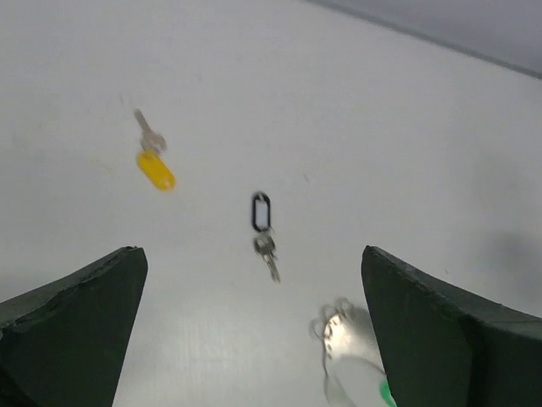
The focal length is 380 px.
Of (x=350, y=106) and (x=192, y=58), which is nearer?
(x=192, y=58)

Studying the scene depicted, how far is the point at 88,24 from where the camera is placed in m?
0.42

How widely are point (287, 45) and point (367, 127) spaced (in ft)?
0.53

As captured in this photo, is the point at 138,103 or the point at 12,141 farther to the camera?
the point at 138,103

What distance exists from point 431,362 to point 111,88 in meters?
0.41

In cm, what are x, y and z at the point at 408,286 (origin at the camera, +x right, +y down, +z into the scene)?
(3.7, 2.3, 10.5)

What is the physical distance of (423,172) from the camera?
0.55 metres

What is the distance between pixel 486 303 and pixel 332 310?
353mm

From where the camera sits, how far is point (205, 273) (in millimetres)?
384

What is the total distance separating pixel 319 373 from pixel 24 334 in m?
0.38

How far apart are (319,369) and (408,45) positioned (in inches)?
20.57

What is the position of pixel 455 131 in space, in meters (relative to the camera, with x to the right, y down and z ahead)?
(0.287, -0.112, 0.603)

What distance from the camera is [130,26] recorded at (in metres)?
0.44

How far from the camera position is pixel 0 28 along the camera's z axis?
1.241 ft

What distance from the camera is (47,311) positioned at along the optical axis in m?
0.08

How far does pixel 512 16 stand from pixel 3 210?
2.560 ft

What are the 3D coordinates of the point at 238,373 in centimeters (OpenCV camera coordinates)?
(-3.2, 16.6, 36.7)

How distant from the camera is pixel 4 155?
1.121 ft

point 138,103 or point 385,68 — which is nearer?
point 138,103

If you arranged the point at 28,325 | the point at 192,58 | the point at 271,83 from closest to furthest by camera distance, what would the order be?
the point at 28,325 → the point at 192,58 → the point at 271,83

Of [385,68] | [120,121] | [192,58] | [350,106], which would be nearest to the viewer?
[120,121]

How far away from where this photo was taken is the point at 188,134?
427 mm

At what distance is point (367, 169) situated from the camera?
514 mm
